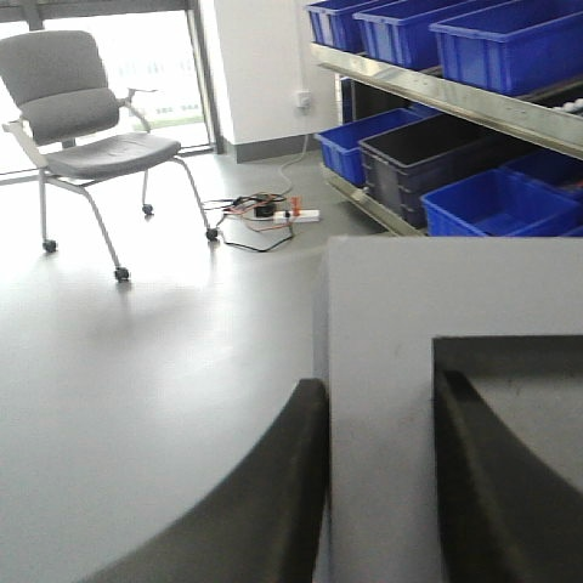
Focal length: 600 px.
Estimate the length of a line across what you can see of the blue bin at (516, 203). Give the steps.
Real size ~ 47.6 cm
Endpoints: (423, 203), (576, 203)
Apparent size = 576 - 423 = 153 px
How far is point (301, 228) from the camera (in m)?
2.722
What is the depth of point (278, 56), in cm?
350.2
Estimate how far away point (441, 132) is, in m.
2.345
